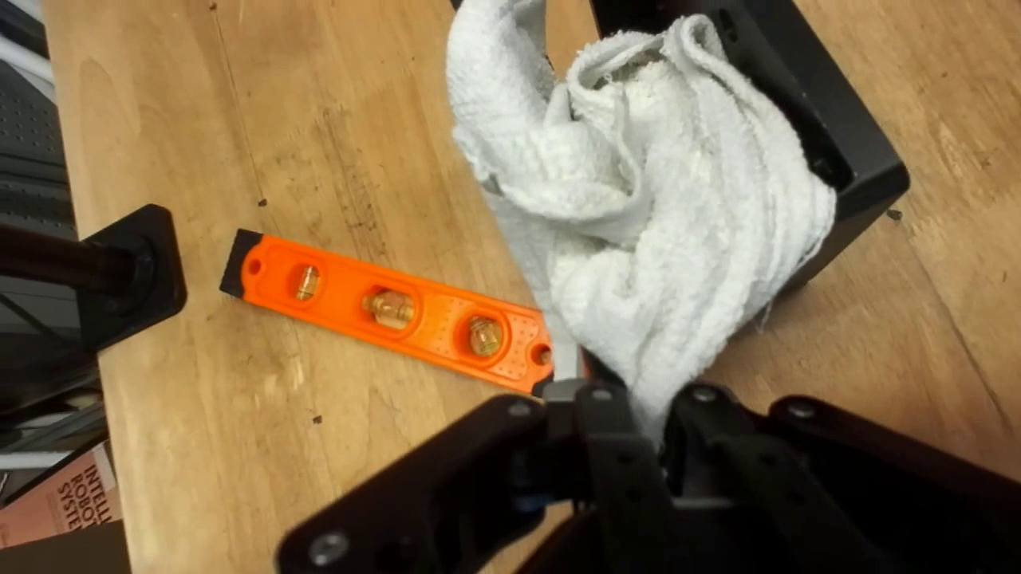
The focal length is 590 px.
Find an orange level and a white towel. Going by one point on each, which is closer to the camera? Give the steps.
Orange level: at (480, 336), depth ≈ 29.4 cm
White towel: at (660, 202), depth ≈ 13.6 cm
Depths: 13.6 < 29.4
Closer: white towel
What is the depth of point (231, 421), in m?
0.345
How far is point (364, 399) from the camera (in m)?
0.321
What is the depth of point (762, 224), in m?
0.126
